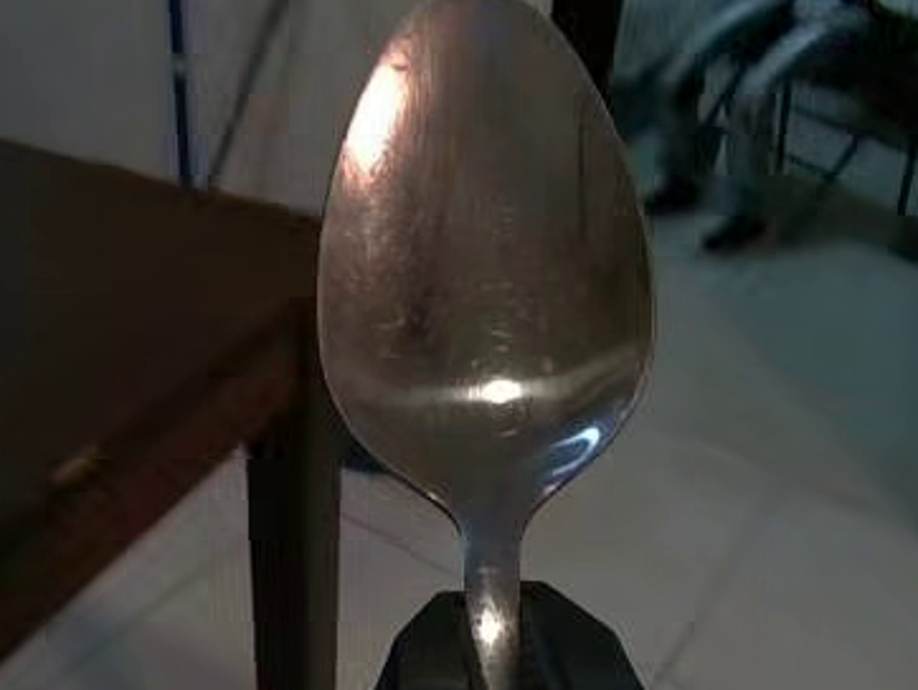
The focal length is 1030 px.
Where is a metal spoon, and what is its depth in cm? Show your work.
Location: (485, 270)
Edge pixels: (336, 397), (635, 397)
Size in the image = 635 - 336 = 299 px
True size ≈ 3.6 cm
Distance from the camera = focal length × true size / size in the image = 1030 × 3.6 / 299 = 12.4 cm
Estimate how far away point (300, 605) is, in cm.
54.4
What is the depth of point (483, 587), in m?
0.105
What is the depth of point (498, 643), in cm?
9.5
